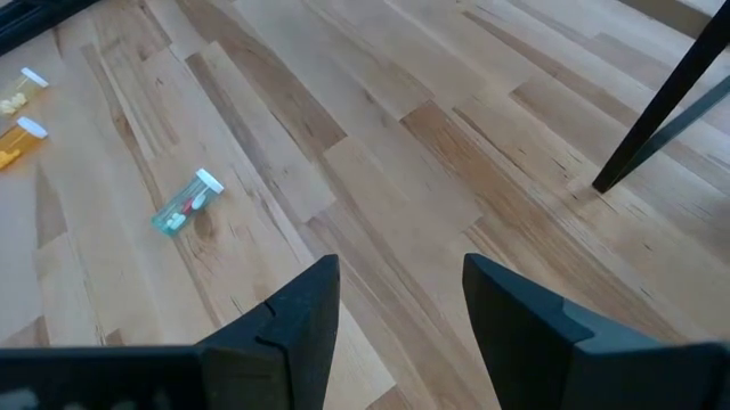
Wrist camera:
Input: Not the pixel distance, the real one: how far is the spot at <298, 121> from the spot at <107, 301>, in centimeters? No need to be exact. Say it as you would aloud.
Output: Twenty-three centimetres.
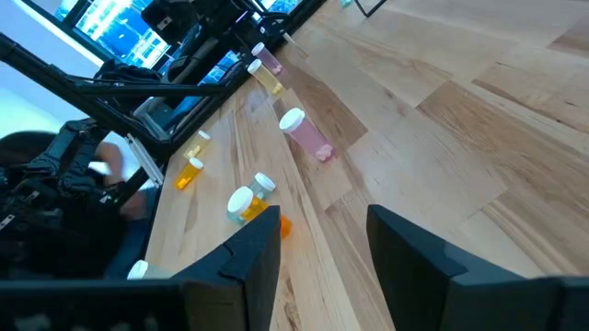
Input: Not the pixel distance, the real one: how far is the spot at <574, 229> from the spot at <515, 150>, in centimeters? No need to be exact. Say it as you would aloud.
Output: Six centimetres.
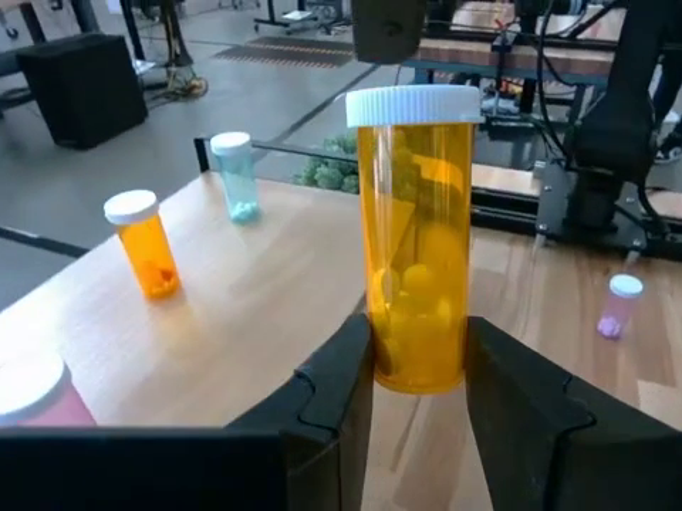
Input: Not the pixel distance, the real one: how far is the spot at <60, 442> from the spot at <181, 57>, in centimeters? No need to be exact. Say it as you would aloud.
Output: Four hundred sixty-seven centimetres.
